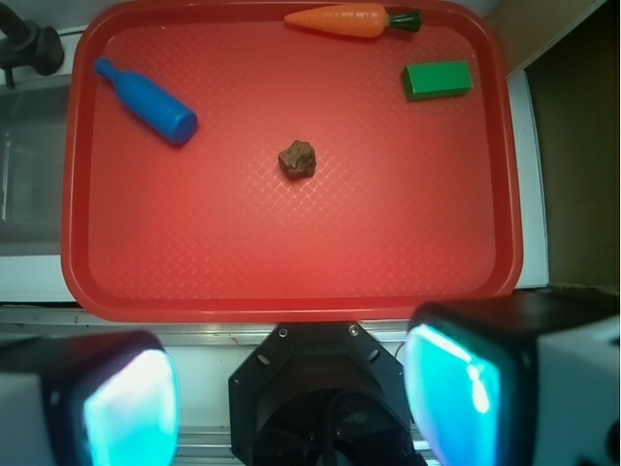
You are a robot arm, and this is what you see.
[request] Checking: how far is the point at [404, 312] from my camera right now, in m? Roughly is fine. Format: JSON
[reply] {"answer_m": 0.29}
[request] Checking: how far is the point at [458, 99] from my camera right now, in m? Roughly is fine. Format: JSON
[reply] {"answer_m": 0.32}
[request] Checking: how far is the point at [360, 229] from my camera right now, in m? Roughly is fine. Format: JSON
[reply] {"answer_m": 0.31}
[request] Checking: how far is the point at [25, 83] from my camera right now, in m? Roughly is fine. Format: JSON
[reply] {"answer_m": 0.32}
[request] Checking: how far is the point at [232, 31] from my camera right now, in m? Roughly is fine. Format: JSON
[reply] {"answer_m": 0.31}
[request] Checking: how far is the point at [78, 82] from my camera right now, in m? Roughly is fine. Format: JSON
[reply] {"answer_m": 0.29}
